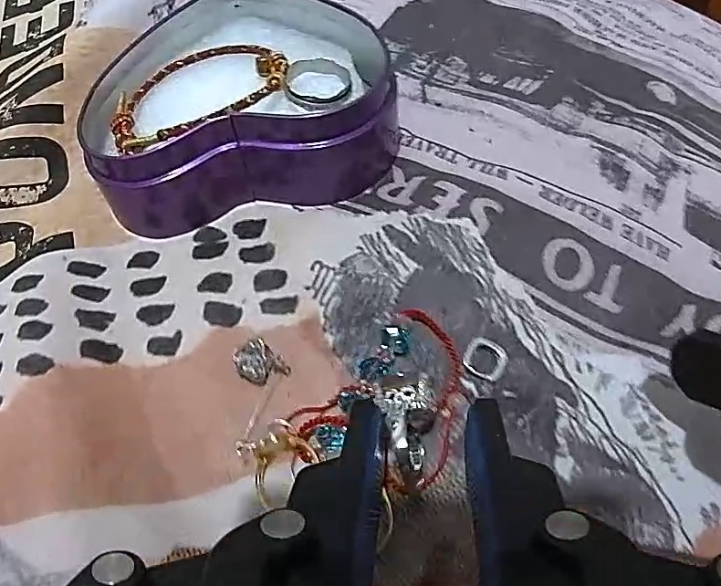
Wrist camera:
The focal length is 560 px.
**Check whether the distance from the camera to point [433, 498] is below 5 centimeters. Return a boolean.**
False

**How far does point [234, 551] lie from the point of view of this shot (centimetres)? Number only.**
7.4

**What distance is point [23, 329] from the camera at (centimetres)? Number only.**
13.6

**Find the depth of point [292, 285]. Answer in centimetres. Number only.**
15.5

**Work out how far point [37, 417] is from the camera's viewpoint. Answer in centimetres. Number only.**
12.0

**Could you estimate how far point [16, 559] is from the camera (centimetres)? Number only.**
9.2

**Quick sanity check: point [104, 187] more than 32 centimeters out from the camera? Return a boolean.**
False

